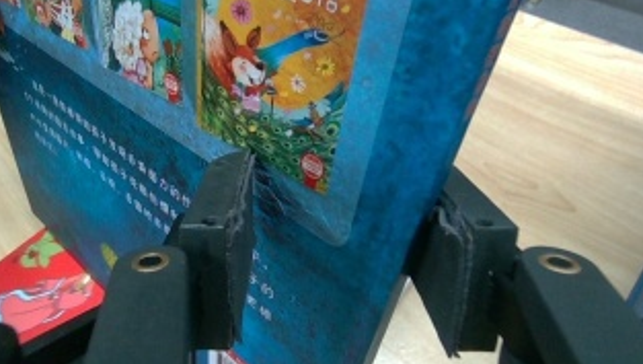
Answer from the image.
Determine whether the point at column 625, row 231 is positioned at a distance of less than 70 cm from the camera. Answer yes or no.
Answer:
Yes
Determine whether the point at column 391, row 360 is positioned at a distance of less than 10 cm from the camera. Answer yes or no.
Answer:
No
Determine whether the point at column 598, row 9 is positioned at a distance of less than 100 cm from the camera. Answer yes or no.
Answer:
No
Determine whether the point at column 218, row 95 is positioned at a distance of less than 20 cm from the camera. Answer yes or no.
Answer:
Yes
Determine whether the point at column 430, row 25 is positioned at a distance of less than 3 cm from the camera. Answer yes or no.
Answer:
No
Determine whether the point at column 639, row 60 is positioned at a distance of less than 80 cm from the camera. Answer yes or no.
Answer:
Yes
